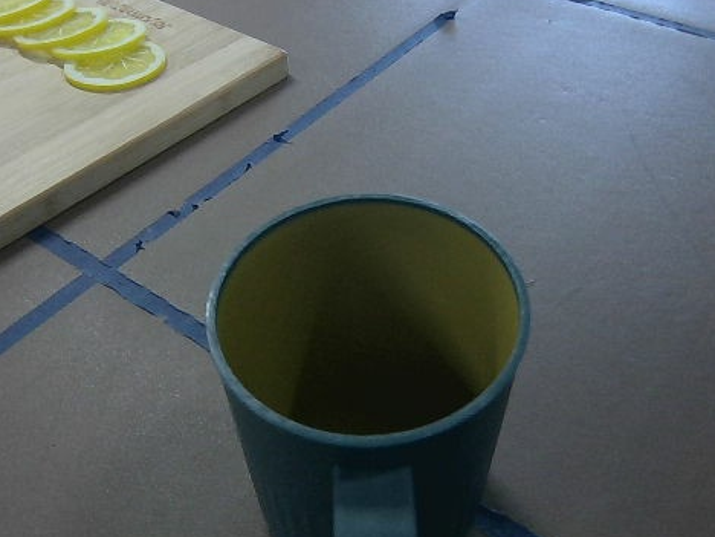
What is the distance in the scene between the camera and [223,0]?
1.719 feet

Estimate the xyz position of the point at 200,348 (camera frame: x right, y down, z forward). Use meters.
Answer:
(-0.064, 0.033, 0.294)

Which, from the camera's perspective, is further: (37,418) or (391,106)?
(391,106)

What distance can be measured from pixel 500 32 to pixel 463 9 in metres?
0.042

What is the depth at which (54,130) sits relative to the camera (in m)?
0.379

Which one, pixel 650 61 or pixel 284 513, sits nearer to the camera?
pixel 284 513

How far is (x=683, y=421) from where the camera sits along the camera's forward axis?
0.874 feet

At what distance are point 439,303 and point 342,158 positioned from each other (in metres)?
0.176

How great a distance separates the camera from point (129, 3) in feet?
1.602

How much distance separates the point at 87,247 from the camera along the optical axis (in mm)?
338

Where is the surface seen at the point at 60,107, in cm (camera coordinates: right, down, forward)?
(-16.5, -8.9, 39.5)

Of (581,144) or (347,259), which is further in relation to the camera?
(581,144)

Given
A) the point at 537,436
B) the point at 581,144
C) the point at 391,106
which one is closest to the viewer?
the point at 537,436

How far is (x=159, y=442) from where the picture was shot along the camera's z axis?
0.263 metres

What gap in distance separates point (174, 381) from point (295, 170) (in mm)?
142

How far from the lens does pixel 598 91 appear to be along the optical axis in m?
0.432

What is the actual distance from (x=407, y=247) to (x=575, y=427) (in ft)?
0.340

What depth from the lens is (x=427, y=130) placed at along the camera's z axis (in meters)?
0.403

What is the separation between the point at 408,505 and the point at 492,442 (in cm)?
5.0

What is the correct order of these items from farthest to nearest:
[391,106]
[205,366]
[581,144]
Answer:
[391,106] → [581,144] → [205,366]

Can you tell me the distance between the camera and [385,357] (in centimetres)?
25.1

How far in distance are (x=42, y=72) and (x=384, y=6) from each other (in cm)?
24.1

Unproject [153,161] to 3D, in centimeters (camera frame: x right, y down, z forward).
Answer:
(-11.1, -5.8, 38.5)
